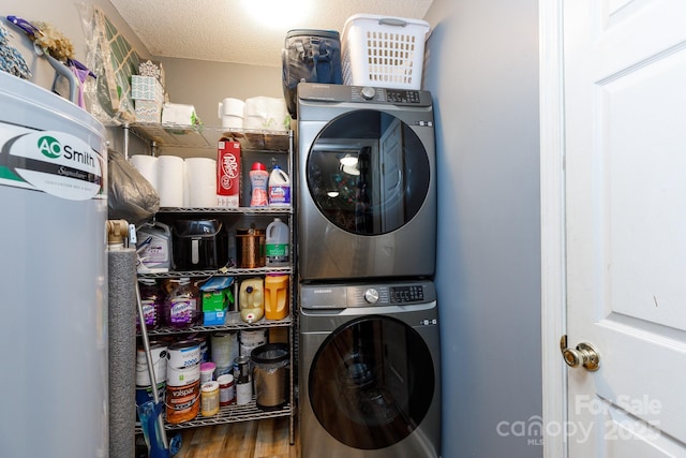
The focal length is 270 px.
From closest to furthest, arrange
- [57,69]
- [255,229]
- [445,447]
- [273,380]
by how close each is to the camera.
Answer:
[57,69] → [445,447] → [273,380] → [255,229]

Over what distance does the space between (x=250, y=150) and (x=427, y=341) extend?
5.71ft

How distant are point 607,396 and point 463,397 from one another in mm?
596

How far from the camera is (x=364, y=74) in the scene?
1287 mm

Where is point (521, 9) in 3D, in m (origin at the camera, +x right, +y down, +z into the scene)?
(0.56, -0.69, 0.84)

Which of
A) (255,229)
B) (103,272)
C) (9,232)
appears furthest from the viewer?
(255,229)

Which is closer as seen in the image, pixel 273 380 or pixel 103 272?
pixel 103 272

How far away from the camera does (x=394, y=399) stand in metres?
1.24

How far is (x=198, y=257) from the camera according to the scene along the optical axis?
1535mm

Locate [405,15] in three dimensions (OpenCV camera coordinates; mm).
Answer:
(368, -1252, 1562)

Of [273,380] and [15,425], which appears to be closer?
[15,425]

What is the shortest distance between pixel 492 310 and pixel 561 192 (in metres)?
0.47

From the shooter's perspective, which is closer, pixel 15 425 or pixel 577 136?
pixel 15 425

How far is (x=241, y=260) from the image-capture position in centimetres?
170

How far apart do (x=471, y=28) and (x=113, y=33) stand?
188 cm

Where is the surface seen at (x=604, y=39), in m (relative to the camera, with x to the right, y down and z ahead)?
(0.62, -0.45, 0.64)

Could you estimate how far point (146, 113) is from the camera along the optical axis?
1562 mm

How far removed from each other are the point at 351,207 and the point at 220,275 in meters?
0.93

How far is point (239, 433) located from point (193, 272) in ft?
3.40

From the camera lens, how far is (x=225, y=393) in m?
1.57

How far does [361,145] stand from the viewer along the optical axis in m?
1.25

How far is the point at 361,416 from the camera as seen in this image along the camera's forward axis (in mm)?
1214

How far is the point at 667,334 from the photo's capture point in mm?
545
